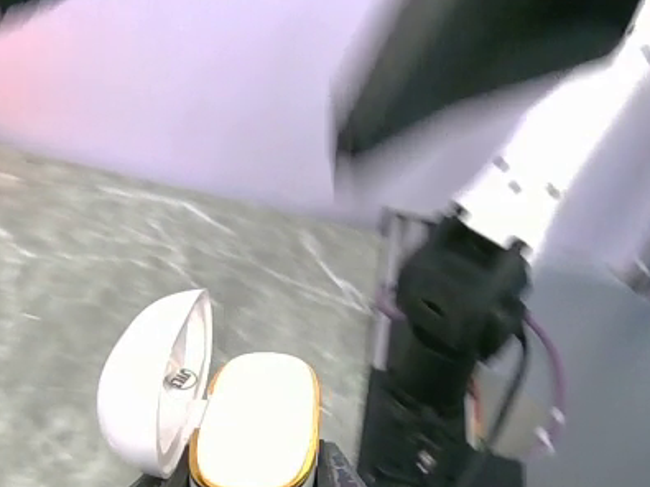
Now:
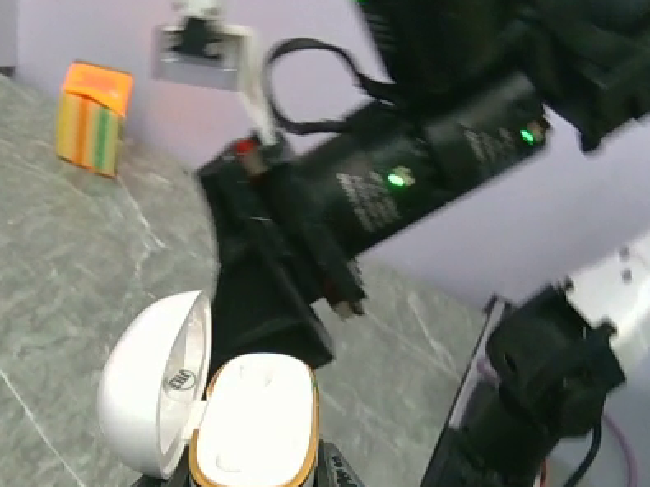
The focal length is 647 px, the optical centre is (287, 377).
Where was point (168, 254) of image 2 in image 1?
[39, 263]
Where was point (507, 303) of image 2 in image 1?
[400, 216]
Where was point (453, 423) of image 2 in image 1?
[377, 365]
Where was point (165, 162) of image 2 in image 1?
[6, 155]
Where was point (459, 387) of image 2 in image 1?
[373, 322]
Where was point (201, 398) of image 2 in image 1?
moved
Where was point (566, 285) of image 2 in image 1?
[457, 211]
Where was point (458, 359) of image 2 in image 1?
[366, 291]
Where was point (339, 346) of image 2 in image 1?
[243, 313]
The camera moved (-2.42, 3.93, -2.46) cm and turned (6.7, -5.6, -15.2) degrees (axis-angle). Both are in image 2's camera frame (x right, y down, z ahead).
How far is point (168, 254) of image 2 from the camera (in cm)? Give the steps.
Match in image 1: (39, 263)
Lens distortion: small
Without the rotation = (39, 263) rotated by (-6.7, 5.6, 15.2) degrees = (139, 291)
Disparity in y = 291 - 254 = 37 px
Pixels from centre = 291 - 377 = -86 px
Depth = (focal length * move down - pixels from centre * move ahead) / disparity = (647 * 3.93 - (-86) * (-2.46)) / 37 = (2542.71 - 211.56) / 37 = 2331.15 / 37 = 63.0 cm
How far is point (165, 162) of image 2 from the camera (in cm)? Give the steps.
Match in image 1: (6, 155)
Lens distortion: small
Without the rotation = (6, 155) rotated by (-6.7, 5.6, 15.2) degrees = (139, 189)
Disparity in y = 189 - 162 = 27 px
Pixels from centre = 189 - 377 = -188 px
Depth = (focal length * move down - pixels from centre * move ahead) / disparity = (647 * 3.93 - (-188) * (-2.46)) / 27 = (2542.71 - 462.48) / 27 = 2080.23 / 27 = 77.0 cm
